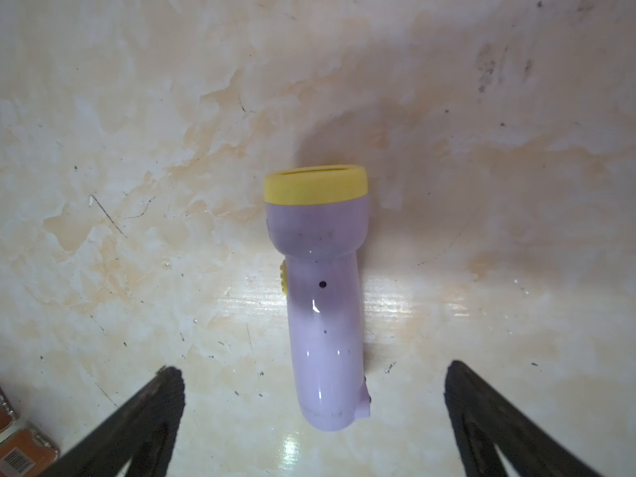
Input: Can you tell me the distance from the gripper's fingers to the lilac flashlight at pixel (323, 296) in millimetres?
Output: 31 mm.
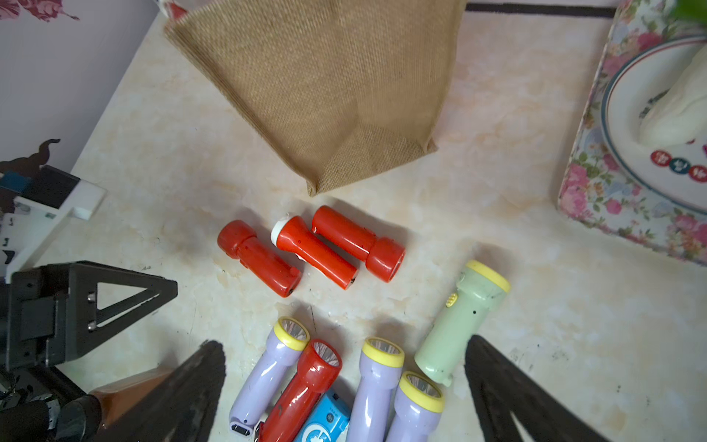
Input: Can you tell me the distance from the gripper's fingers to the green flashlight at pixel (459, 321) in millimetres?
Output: 207 mm.
